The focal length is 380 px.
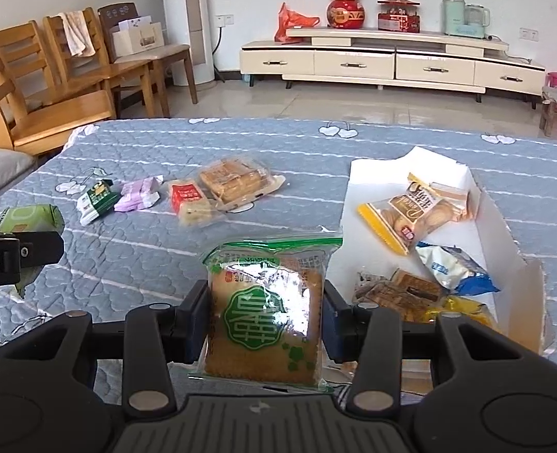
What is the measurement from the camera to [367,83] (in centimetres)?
246.7

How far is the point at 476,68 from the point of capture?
217.5 cm

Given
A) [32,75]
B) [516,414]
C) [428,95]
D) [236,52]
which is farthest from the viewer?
[236,52]

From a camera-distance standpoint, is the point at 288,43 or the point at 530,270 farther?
the point at 288,43

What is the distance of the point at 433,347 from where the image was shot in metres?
0.081

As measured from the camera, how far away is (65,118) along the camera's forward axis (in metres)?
1.079

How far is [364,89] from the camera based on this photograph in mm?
2558

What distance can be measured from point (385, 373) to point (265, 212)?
392 mm

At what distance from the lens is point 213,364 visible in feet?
0.367

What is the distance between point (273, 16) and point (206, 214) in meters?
2.661

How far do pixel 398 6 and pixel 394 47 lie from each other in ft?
0.994

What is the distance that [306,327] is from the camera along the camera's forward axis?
113 millimetres

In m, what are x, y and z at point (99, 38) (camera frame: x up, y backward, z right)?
(1.128, -1.957, -1.088)

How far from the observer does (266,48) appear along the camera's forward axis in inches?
100.27

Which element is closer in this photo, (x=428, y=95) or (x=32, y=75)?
(x=32, y=75)

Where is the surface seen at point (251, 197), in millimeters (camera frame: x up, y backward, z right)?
(35, -460, -32)

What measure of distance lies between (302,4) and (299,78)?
58.1cm

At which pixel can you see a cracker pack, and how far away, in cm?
(266, 314), 11.4 cm

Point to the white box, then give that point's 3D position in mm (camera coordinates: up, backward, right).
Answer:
[499, 231], at (-9, -331, 216)
